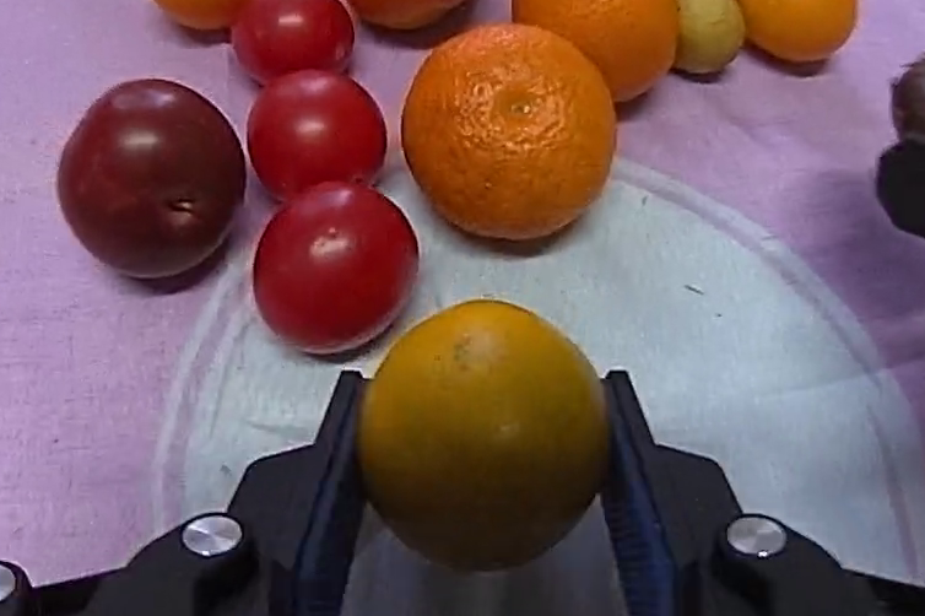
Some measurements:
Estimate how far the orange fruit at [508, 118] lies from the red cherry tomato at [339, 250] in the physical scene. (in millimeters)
That's roughly 41 mm.
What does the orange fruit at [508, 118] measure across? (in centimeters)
Something like 4.3 cm.
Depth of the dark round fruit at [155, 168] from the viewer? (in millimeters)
I'd estimate 132 mm.
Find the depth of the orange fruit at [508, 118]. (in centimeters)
It's about 14.4 cm away.
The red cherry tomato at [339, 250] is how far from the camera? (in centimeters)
Close to 13.1 cm.
